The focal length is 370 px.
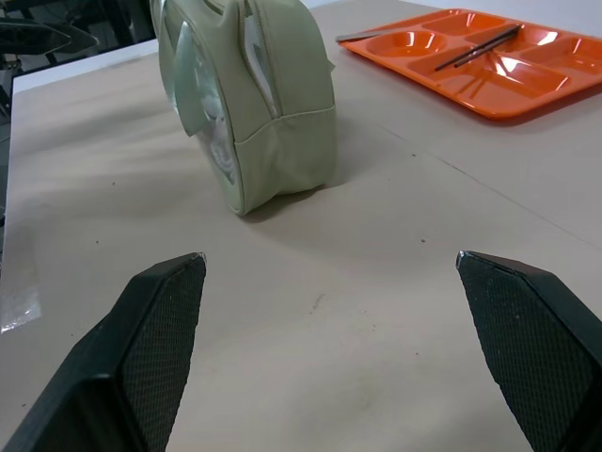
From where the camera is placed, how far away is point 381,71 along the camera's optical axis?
509mm

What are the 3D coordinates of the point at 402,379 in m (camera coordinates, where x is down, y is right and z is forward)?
(0.077, 0.052, 0.185)

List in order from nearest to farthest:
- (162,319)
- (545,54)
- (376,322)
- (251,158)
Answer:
(162,319) → (376,322) → (251,158) → (545,54)

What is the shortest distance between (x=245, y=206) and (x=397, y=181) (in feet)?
0.437

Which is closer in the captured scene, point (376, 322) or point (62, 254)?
point (376, 322)

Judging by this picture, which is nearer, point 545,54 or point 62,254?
point 62,254

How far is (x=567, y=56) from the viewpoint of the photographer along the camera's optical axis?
46.6 centimetres

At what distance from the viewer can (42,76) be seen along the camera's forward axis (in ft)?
2.339

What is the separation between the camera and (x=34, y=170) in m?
0.432

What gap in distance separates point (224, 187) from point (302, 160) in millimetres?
73

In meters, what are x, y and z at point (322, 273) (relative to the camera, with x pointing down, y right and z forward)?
(0.033, 0.017, 0.257)

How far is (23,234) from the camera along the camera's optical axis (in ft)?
1.128

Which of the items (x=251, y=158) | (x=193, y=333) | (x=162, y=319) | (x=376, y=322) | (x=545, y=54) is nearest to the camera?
(x=162, y=319)

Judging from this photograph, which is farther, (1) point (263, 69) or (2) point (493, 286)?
(1) point (263, 69)

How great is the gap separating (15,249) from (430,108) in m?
0.435

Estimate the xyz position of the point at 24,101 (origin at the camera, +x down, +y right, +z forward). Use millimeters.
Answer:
(-209, -461, 619)

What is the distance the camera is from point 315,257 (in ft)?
0.886

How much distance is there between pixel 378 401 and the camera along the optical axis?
178 millimetres

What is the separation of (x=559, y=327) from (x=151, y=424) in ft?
0.238

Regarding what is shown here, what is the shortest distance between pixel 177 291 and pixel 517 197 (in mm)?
288

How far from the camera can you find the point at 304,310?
23.4cm

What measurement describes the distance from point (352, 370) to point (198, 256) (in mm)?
134

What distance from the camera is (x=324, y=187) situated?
1.088 feet
